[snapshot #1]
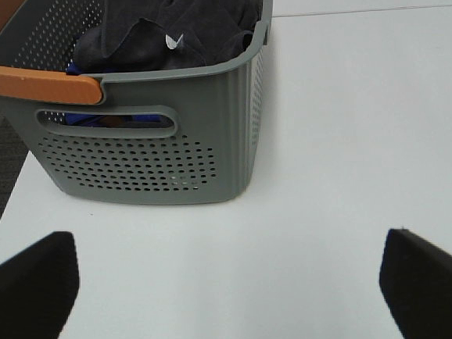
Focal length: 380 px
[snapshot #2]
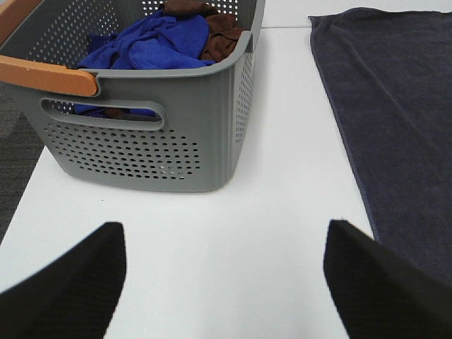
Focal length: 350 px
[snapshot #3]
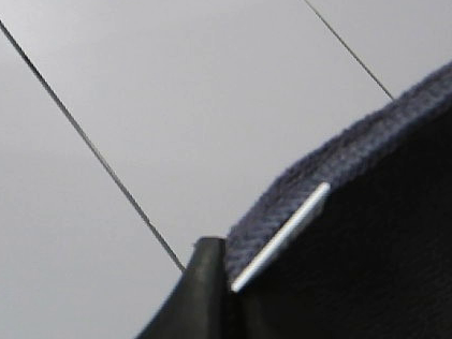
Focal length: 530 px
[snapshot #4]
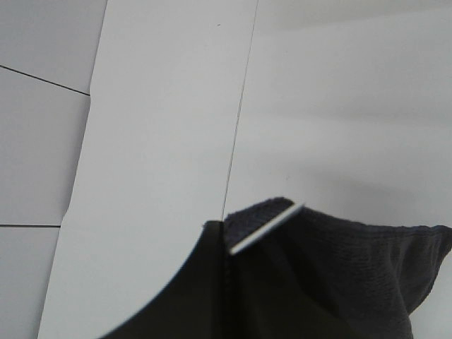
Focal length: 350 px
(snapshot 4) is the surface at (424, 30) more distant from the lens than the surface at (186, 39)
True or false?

false

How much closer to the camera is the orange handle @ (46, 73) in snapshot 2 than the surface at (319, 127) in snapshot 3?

0.521 m

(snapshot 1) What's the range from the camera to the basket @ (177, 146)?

about 0.352 m

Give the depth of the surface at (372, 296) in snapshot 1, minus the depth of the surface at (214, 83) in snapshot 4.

-0.380 m

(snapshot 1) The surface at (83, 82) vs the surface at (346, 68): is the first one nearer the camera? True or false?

true

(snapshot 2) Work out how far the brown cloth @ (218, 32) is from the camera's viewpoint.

about 0.580 m

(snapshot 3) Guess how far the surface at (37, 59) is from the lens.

about 0.856 m

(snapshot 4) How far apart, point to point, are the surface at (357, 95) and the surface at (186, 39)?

about 0.445 m

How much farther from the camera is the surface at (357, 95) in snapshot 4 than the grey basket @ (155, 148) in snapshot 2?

0.175 m

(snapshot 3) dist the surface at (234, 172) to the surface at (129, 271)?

about 0.213 m

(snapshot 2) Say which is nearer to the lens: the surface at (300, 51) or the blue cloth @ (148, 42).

the blue cloth @ (148, 42)

